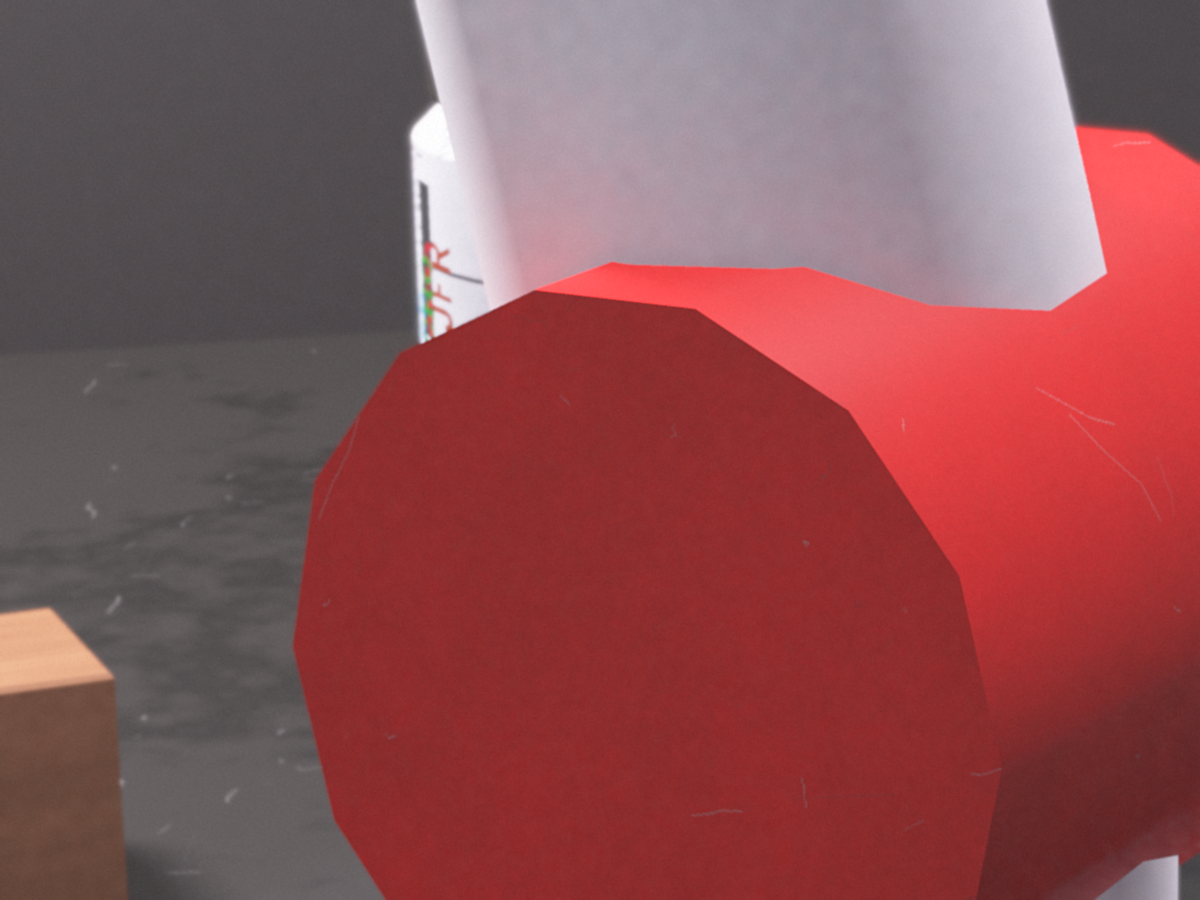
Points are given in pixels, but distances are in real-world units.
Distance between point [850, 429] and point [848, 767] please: 3.4 cm
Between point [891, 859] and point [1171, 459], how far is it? 5.4 cm
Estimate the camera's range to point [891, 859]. 48.1 cm
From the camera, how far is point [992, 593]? 47.3 cm
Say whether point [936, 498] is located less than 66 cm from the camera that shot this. yes
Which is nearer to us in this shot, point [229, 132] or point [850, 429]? point [850, 429]
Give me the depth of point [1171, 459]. 50.4 cm
